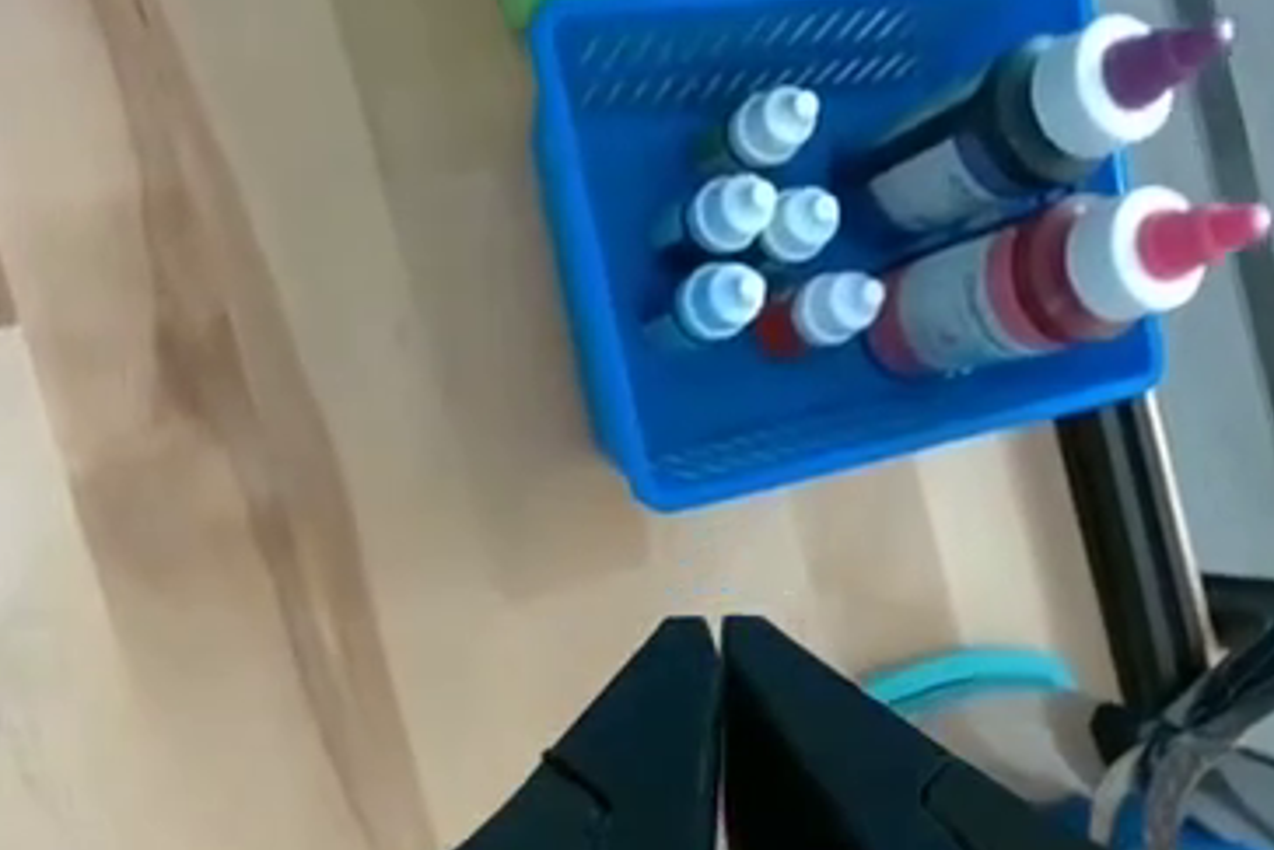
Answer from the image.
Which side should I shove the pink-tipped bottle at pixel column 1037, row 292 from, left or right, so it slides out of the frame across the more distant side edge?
right

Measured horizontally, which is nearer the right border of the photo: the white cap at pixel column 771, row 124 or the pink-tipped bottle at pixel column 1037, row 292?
the pink-tipped bottle

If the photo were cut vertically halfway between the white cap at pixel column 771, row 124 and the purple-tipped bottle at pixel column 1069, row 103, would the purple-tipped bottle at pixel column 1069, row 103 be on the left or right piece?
right

